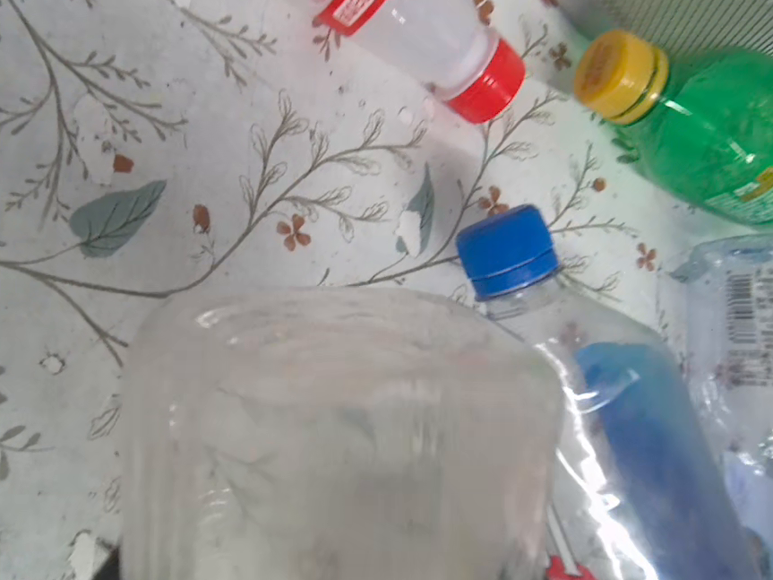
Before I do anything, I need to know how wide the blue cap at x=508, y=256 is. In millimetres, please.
29 millimetres
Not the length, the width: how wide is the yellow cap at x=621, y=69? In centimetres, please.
3.1 centimetres
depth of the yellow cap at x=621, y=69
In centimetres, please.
21.9 centimetres
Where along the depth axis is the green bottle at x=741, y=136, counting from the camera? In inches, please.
8.9 inches
